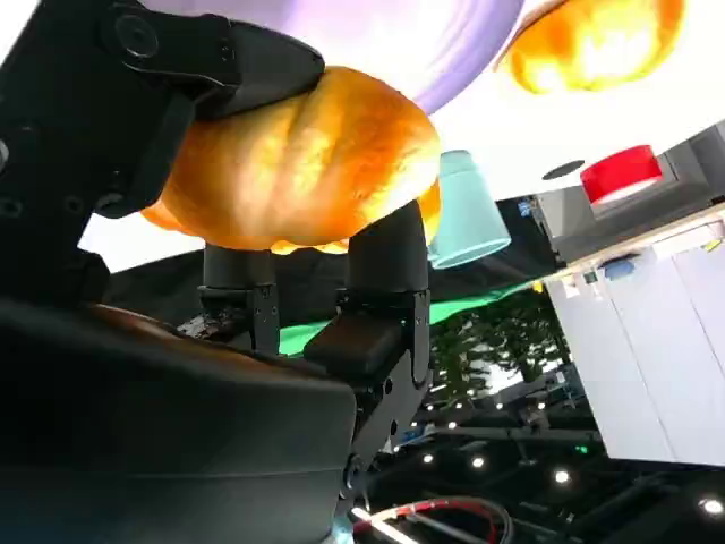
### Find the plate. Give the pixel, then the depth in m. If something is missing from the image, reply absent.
(374, 32), 0.22m

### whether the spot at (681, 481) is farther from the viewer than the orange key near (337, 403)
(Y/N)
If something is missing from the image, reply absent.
absent

